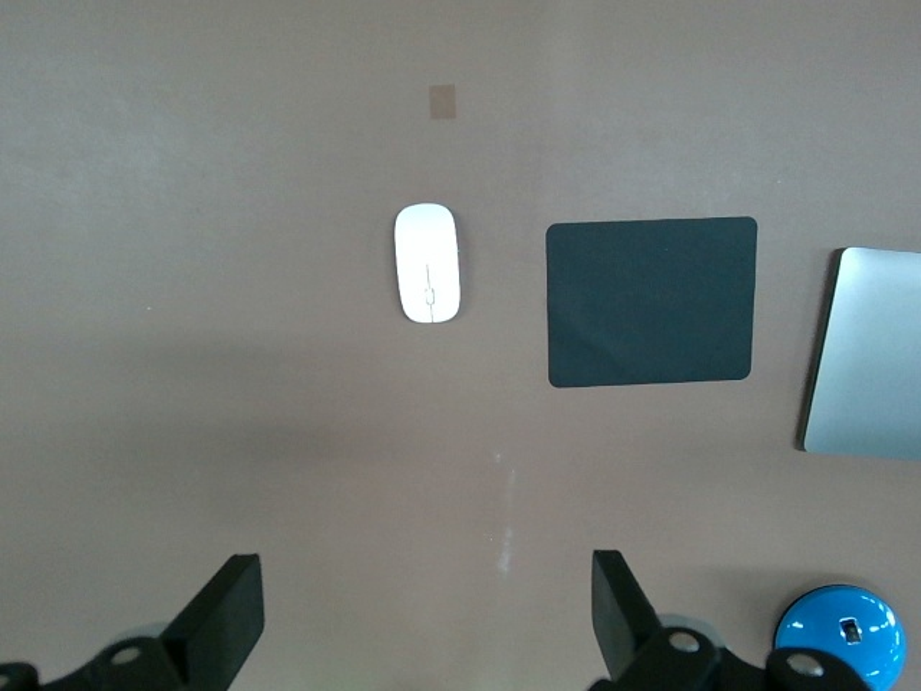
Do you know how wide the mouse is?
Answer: Probably around 0.058 m.
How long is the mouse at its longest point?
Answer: Somewhere around 0.114 m.
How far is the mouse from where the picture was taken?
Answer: Its depth is about 0.525 m.
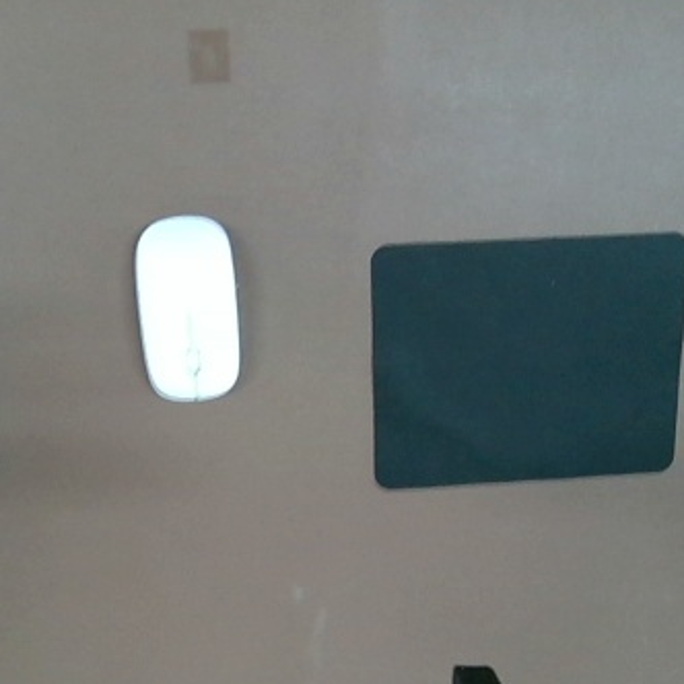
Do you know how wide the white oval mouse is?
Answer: Probably around 0.060 m.
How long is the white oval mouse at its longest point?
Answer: Somewhere around 0.115 m.
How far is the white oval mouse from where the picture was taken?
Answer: Its depth is about 0.485 m.
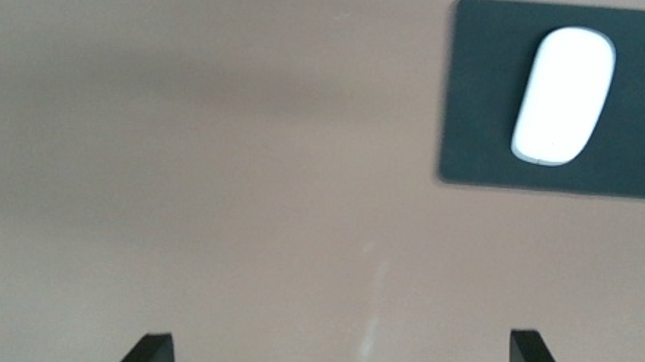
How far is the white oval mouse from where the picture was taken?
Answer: Its depth is about 0.436 m.
